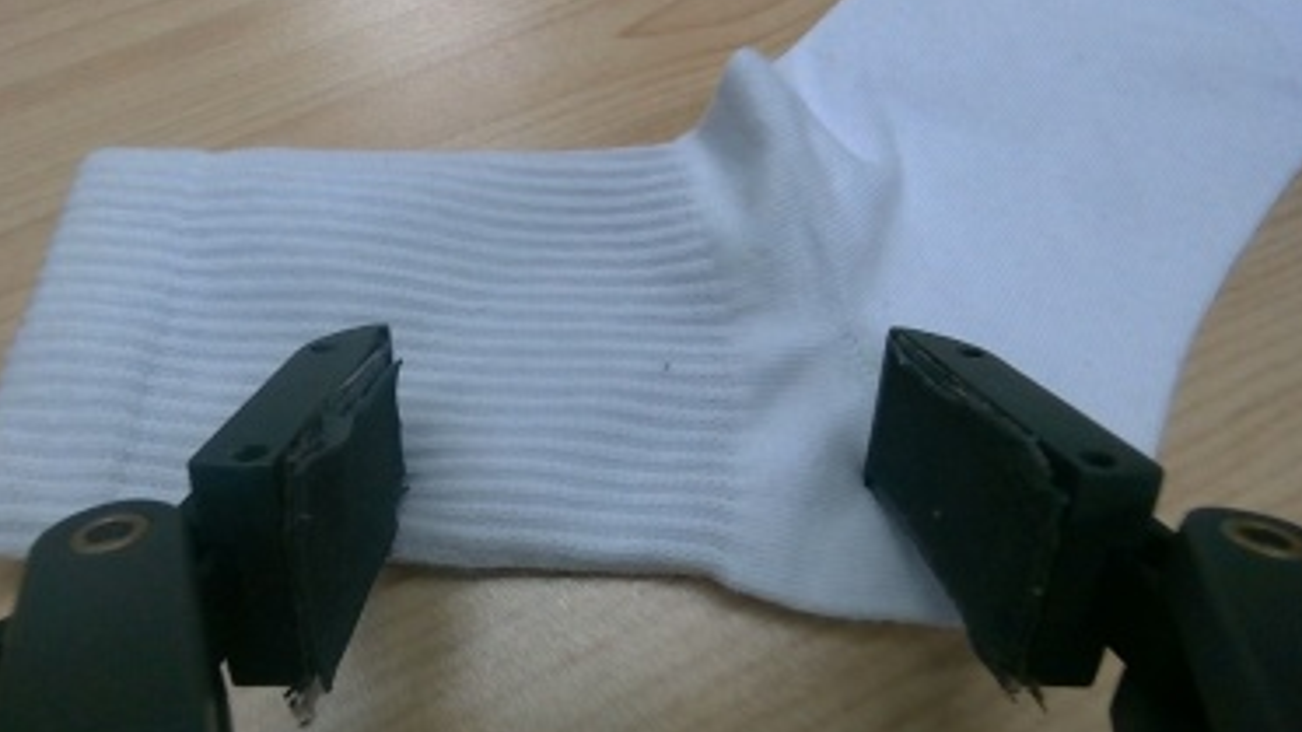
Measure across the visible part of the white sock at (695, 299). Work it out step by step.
True size ≈ 18.2 cm
Endpoints: (36, 299), (1209, 299)
Size in the image = 1209 − 36 = 1173 px
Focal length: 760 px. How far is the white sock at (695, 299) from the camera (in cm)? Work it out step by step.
Depth = focal length × true size ÷ size in the image = 760 × 18.2 ÷ 1173 = 11.8 cm
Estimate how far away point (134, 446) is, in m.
0.10
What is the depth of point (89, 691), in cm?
5.0
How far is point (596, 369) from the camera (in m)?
0.12
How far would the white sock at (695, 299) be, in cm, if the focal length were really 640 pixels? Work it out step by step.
Depth = focal length × true size ÷ size in the image = 640 × 18.2 ÷ 1173 = 9.9 cm
